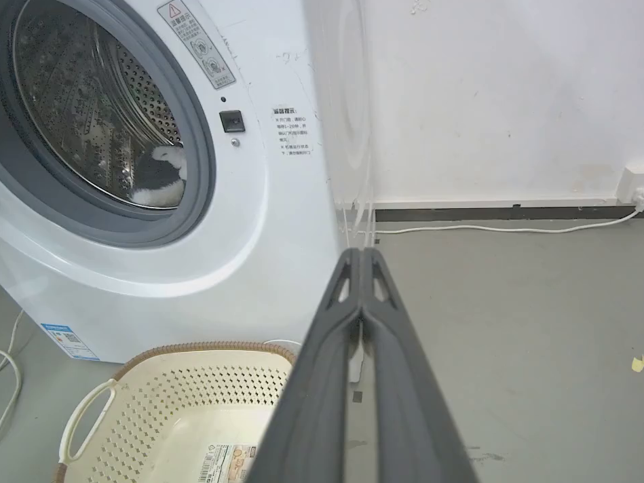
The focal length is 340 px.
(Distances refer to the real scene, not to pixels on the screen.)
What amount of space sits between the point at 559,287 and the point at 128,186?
896 millimetres

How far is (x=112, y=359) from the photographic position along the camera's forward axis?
0.690 metres

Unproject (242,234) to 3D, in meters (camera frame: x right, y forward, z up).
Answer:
(-0.102, 0.438, 0.010)

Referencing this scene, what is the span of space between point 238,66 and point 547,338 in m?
0.695

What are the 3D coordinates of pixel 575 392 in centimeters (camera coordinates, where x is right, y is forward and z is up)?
(43.0, 52.0, -25.8)

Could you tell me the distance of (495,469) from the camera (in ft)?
1.506

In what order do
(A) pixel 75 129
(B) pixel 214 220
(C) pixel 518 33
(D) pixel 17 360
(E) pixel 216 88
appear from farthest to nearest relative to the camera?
(D) pixel 17 360
(C) pixel 518 33
(A) pixel 75 129
(B) pixel 214 220
(E) pixel 216 88

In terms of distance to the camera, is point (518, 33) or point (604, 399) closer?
point (604, 399)

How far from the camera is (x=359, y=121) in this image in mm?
594

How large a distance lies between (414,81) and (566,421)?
0.733 m

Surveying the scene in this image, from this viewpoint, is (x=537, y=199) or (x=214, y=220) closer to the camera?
(x=214, y=220)

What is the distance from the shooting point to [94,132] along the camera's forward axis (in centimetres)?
62.3

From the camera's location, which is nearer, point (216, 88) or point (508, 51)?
point (216, 88)

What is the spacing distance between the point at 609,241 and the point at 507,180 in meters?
0.304

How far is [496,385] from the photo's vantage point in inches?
21.95

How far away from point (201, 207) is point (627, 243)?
0.987 metres

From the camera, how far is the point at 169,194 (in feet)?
1.940

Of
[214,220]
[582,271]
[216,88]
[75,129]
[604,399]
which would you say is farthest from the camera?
[582,271]

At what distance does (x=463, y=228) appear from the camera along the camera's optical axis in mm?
908

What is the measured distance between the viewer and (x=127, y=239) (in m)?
0.491

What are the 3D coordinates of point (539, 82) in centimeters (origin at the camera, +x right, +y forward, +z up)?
(49.0, 69.2, 36.1)

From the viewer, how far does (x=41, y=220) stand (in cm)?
50.7

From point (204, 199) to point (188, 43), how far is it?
17.1 centimetres
